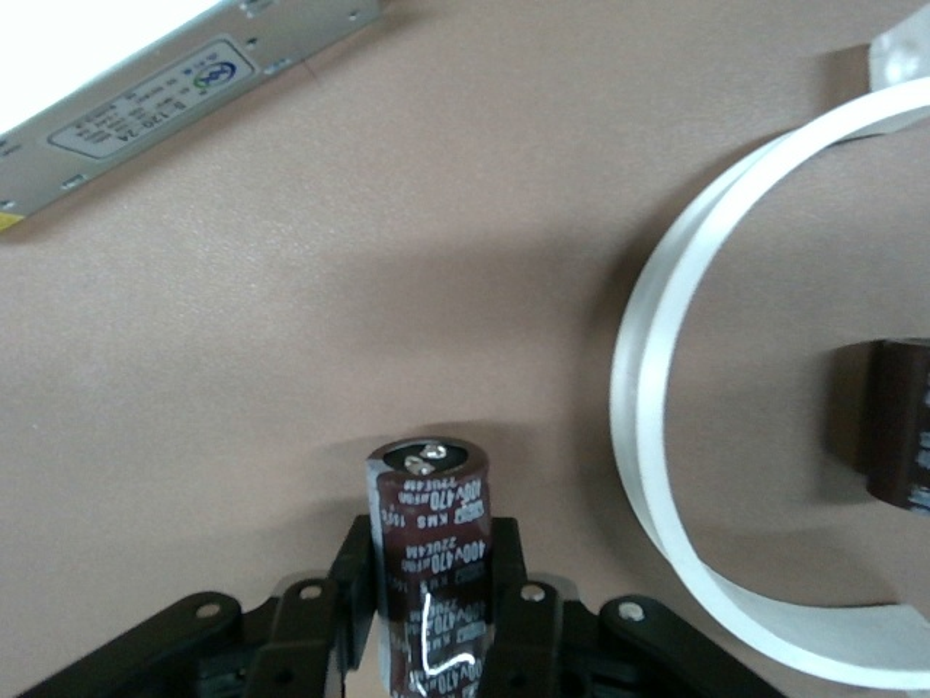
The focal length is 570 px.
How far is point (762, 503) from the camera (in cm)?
17.5
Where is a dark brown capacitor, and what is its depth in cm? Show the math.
Pixel: (430, 509)
Endpoints: (376, 571), (488, 565)
Apparent size = sqrt((488 - 376)^2 + (571 - 565)^2) = 112 px
Actual size: about 2.7 cm
Distance from the camera = focal length * actual size / apparent size = 570 * 2.7 / 112 = 13.7 cm
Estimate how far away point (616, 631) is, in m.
0.104
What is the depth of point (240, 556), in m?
0.171
